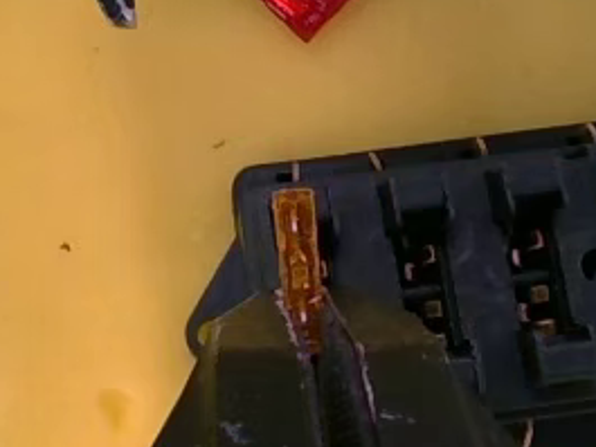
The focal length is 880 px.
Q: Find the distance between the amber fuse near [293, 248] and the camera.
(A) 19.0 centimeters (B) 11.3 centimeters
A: B
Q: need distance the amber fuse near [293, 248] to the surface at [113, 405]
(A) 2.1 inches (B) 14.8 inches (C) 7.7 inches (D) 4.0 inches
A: A
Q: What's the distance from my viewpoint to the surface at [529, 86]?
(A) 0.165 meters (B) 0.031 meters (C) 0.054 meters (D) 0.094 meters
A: A
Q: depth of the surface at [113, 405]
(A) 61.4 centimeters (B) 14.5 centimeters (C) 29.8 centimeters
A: B
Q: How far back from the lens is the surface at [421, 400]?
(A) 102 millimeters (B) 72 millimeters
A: B
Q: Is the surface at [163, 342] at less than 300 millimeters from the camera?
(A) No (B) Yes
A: B
